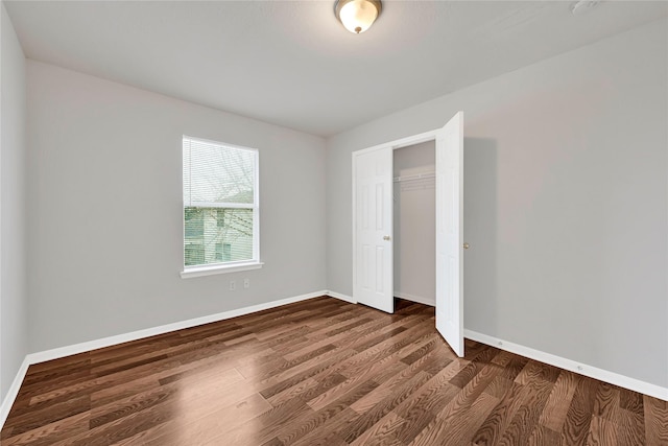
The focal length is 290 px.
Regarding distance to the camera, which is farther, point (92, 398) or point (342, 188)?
point (342, 188)

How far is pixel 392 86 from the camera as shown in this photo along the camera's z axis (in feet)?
9.73

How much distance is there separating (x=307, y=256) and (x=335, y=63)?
278 centimetres

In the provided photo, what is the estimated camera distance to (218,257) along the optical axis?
366 centimetres

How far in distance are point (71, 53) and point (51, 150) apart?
33.1 inches

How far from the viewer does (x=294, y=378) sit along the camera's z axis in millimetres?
2225

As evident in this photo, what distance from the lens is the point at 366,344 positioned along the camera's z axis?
285cm

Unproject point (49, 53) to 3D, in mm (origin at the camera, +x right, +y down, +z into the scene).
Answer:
(-2316, -1377, 2357)

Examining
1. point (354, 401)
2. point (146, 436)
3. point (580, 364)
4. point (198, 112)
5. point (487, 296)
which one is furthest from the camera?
point (198, 112)

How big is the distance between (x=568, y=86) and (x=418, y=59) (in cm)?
125

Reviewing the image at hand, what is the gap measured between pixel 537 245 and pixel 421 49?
1.95m

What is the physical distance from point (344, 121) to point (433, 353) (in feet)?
9.93

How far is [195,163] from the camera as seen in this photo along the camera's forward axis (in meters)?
3.43

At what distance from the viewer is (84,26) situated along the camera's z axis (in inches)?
80.4

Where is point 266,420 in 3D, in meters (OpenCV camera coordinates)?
(-0.41, 1.20, 1.76)

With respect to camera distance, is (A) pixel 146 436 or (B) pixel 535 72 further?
(B) pixel 535 72

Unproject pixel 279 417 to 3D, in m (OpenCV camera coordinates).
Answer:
(-0.34, 1.20, 1.79)

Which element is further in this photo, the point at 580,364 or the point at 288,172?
the point at 288,172

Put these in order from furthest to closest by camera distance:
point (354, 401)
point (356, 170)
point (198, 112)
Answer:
1. point (356, 170)
2. point (198, 112)
3. point (354, 401)

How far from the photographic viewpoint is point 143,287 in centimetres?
301

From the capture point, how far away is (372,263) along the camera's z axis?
4.04 m

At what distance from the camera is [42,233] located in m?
2.50

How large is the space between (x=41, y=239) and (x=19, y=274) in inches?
16.3
